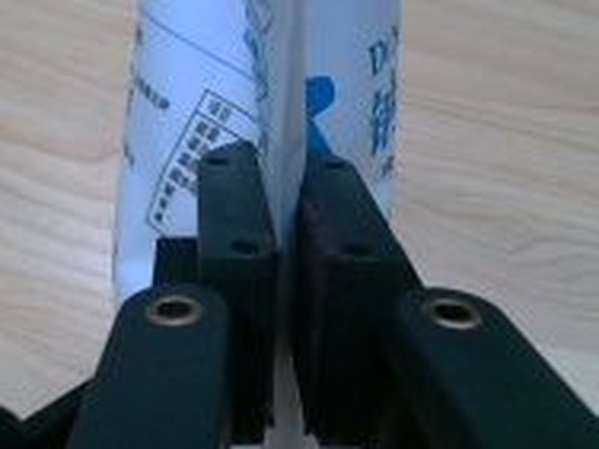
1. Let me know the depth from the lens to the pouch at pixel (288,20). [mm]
~86mm
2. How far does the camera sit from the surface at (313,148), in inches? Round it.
~4in
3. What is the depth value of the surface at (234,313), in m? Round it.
~0.08m
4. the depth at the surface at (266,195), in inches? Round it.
~4in
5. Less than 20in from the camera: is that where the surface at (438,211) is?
yes
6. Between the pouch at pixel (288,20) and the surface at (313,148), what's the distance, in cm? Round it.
~3cm
